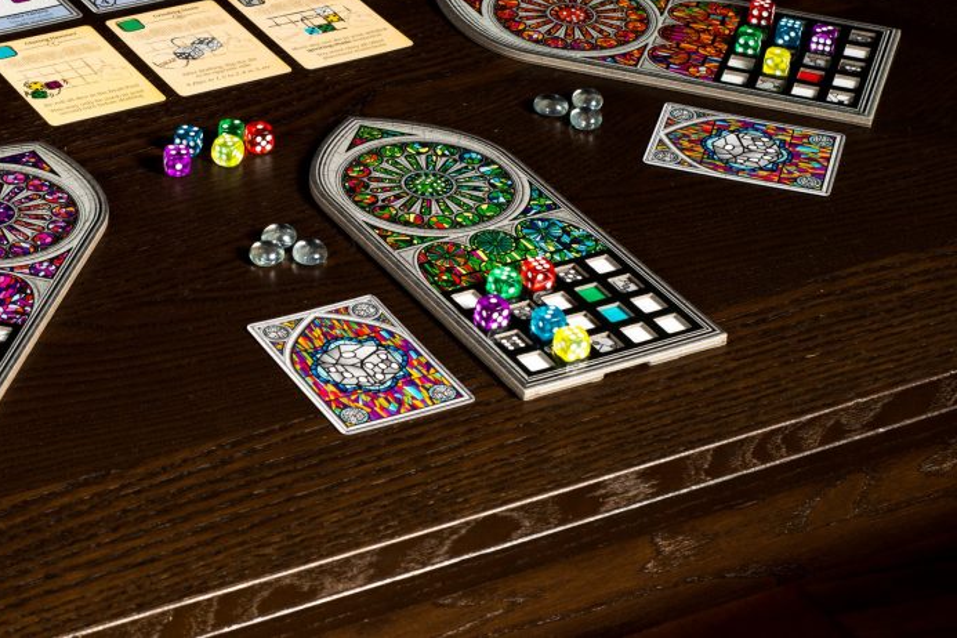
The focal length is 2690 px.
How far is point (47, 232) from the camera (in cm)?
125.7
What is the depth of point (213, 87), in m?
1.383
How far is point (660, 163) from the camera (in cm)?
132.4
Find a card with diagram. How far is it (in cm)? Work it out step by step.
Location: (359, 365)
Edges: (252, 323), (464, 405)
Apparent size = √((464 - 252)² + (405 - 323)²) = 227 px
Actual size ≈ 10.0 cm
Depth = focal length · actual size / apparent size = 2690 · 10.0 / 227 = 118.5 cm
